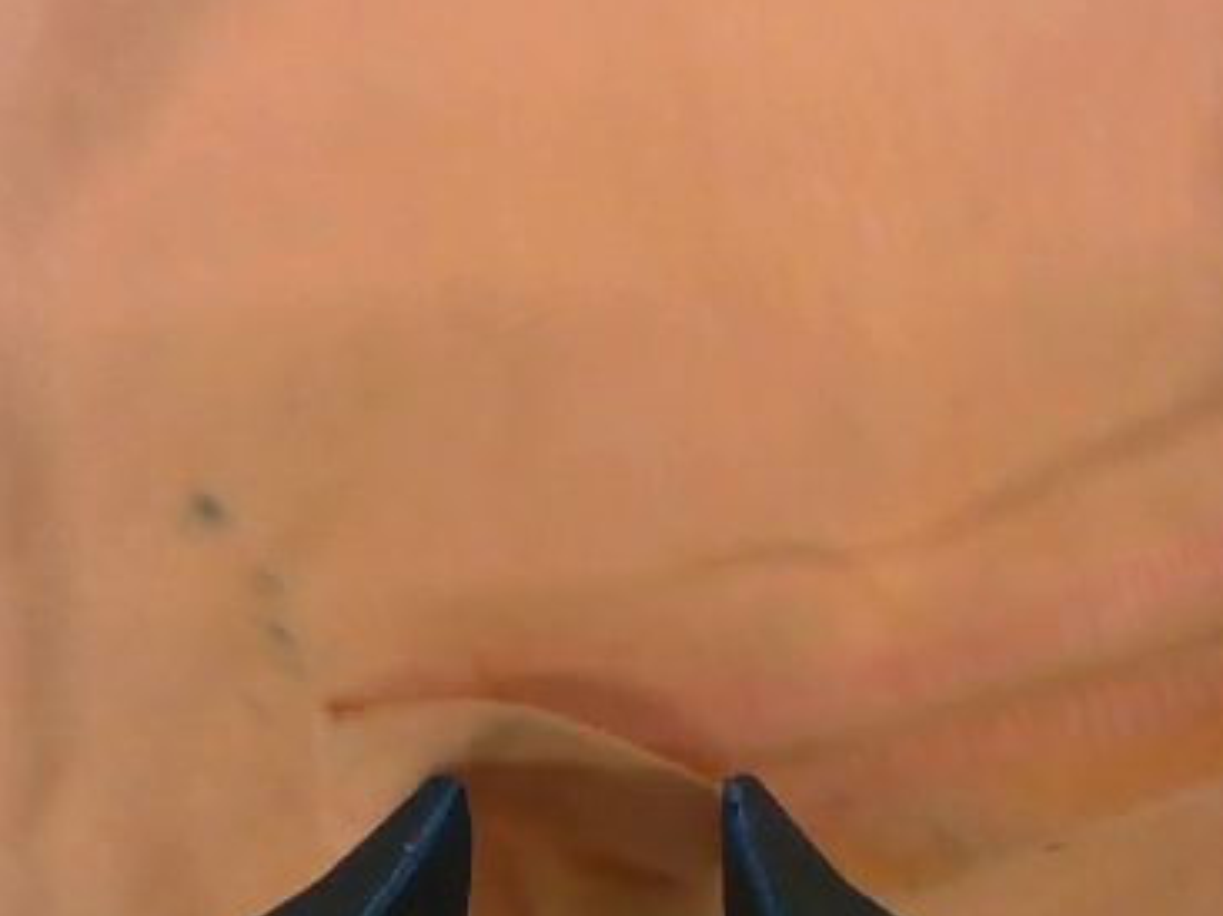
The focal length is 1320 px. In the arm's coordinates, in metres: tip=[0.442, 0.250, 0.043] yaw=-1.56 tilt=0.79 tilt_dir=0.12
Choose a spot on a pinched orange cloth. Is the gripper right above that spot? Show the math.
Pinched orange cloth: at (1014, 342)
Where the gripper would land: (610, 775)
Gap right in the image ≈ 0.051 m
Gap up in the image ≈ 0.054 m
Image right, in the arm's axes = (cos(yaw), sin(yaw)) = (cos(-1.56), sin(-1.56)) = (0.011, -1.000)
Image up, in the arm's axes = (-sin(yaw), cos(yaw)) = (1.000, 0.011)
Move = gap right · image right + gap up · image up = 0.051 · (0.011, -1.000) + 0.054 · (1.000, 0.011) = (0.055, -0.050) m
Goal = tip + move = (0.442, 0.250) + (0.055, -0.050) = (0.497, 0.200) m
Length of the move = √(0.055² + (-0.050)²) = 0.074 m
Lined up (within 0.02 m)? 0.074 ≥ 0.02, so no
